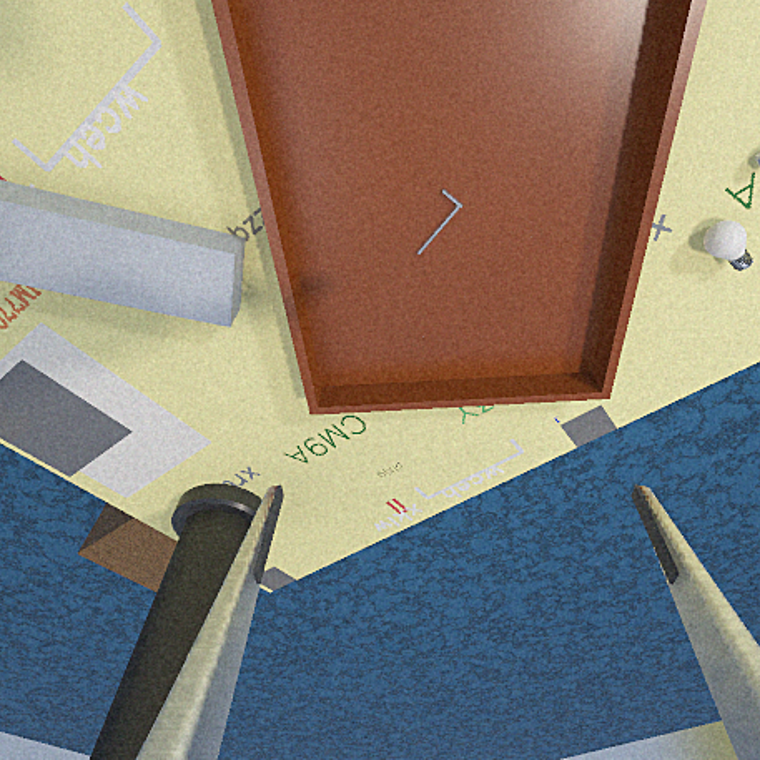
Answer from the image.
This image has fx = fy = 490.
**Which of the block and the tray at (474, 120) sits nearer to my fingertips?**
the tray

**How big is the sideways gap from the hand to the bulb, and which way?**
right by 18.2 cm

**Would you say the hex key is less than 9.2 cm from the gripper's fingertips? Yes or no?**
no

